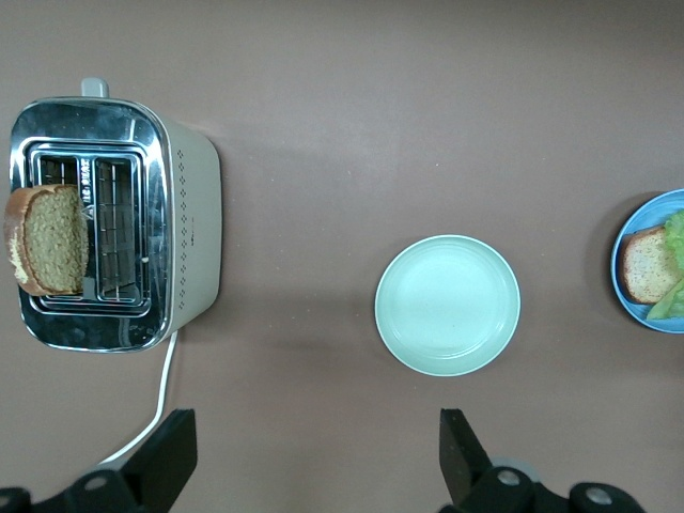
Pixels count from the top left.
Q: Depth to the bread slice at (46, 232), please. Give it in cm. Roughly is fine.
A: approx. 37 cm
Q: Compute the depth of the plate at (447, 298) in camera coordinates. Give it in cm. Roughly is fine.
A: approx. 58 cm
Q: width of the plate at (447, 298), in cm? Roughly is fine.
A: approx. 20 cm
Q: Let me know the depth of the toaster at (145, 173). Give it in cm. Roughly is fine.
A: approx. 39 cm
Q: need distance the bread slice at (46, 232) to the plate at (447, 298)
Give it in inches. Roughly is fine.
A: approx. 19 in
